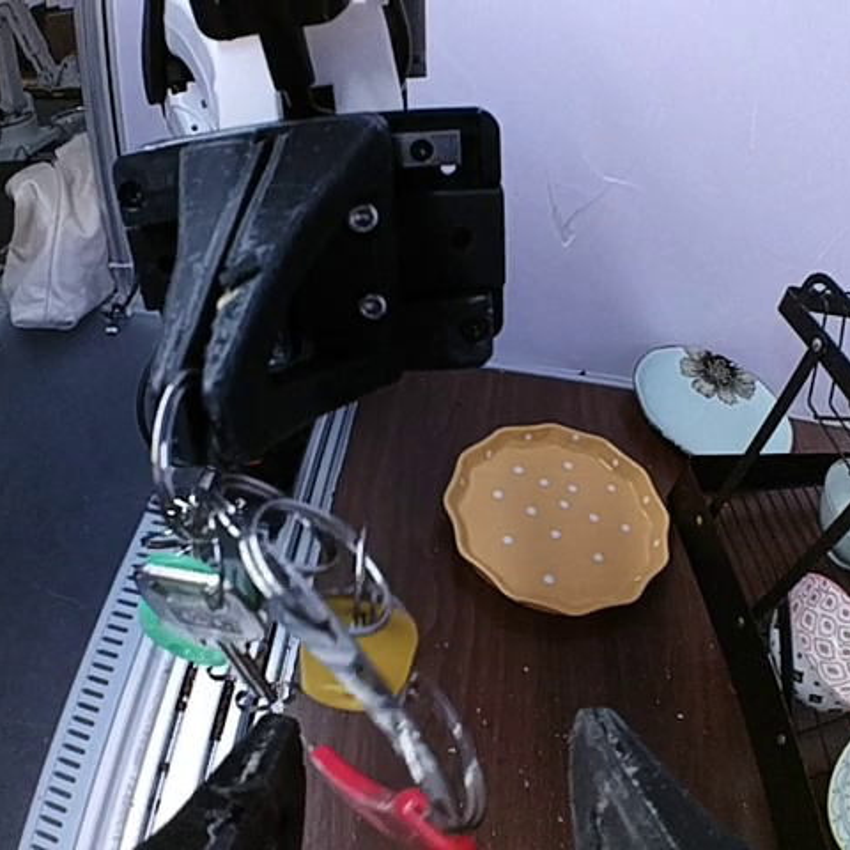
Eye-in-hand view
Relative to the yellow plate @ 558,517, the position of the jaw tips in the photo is lower.
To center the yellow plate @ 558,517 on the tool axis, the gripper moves 10.9 centimeters to the right and 18.6 centimeters down.
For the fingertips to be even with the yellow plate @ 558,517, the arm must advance 36.2 centimeters.
